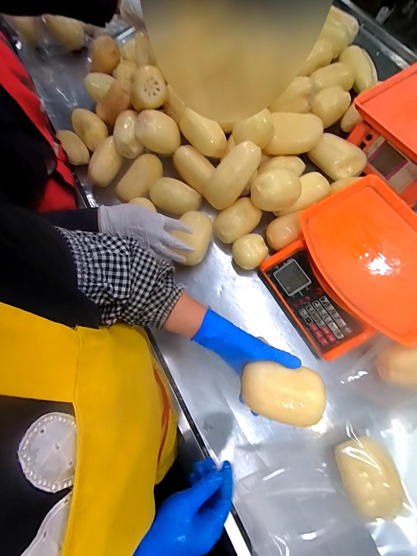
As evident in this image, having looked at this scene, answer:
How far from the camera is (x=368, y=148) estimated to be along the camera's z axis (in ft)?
1.892

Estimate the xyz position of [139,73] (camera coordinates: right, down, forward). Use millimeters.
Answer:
(-153, -454, 531)

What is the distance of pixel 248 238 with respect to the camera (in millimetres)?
519

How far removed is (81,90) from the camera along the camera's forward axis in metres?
0.928

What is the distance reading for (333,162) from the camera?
22.76 inches

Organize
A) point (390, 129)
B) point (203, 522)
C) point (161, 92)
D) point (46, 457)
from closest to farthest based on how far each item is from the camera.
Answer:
point (46, 457), point (203, 522), point (390, 129), point (161, 92)

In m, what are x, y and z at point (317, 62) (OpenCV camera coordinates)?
(0.299, -0.594, 0.661)

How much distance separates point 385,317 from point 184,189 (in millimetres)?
480

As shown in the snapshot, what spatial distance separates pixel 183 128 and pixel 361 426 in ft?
2.413

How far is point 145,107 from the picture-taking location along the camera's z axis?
557 mm

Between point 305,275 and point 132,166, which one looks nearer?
point 305,275

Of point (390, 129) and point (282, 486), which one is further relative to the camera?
point (390, 129)

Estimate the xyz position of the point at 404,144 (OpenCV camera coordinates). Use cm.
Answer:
(40.4, -27.5, 49.5)

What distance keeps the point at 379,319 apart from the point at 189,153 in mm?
534

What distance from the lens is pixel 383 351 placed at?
435 mm

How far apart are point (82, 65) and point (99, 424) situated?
1171mm

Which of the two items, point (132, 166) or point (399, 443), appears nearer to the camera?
point (399, 443)

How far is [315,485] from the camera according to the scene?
41.2 centimetres

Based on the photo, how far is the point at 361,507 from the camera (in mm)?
370

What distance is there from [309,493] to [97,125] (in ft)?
3.099

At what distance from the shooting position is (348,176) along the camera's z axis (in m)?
0.574

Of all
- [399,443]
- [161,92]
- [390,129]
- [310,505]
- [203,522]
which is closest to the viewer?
[203,522]

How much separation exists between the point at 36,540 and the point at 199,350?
38.1 cm
